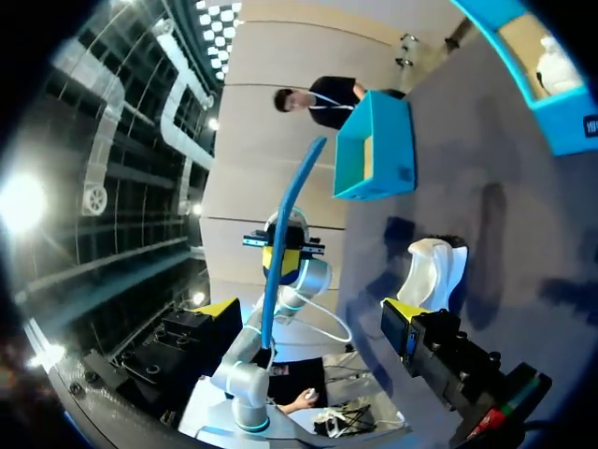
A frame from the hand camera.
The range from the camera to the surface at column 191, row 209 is 5406 millimeters.
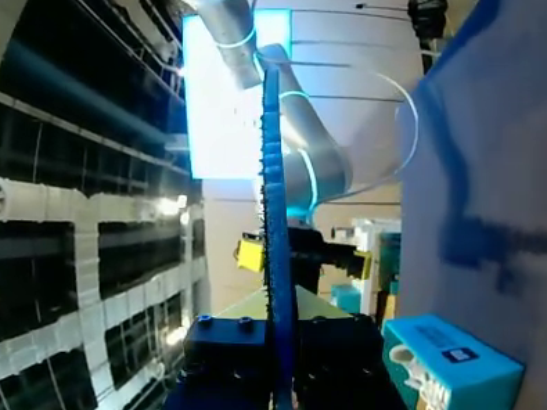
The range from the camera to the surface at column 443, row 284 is 597 millimeters.
